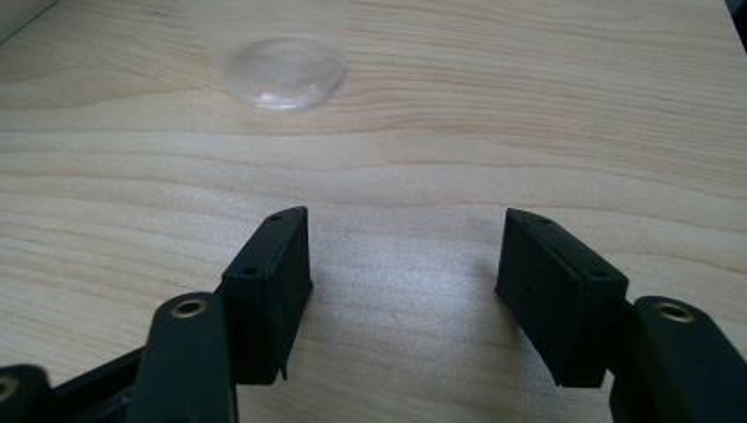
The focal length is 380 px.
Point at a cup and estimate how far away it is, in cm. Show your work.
Position in the image: (275, 39)
Edge pixels: (210, 54), (344, 54)
Apparent size = 344 - 210 = 134 px
Actual size: about 5.6 cm
Distance = focal length * actual size / apparent size = 380 * 5.6 / 134 = 15.9 cm
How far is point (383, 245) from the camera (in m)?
0.115
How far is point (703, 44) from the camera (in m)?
0.167
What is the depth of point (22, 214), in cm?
12.0
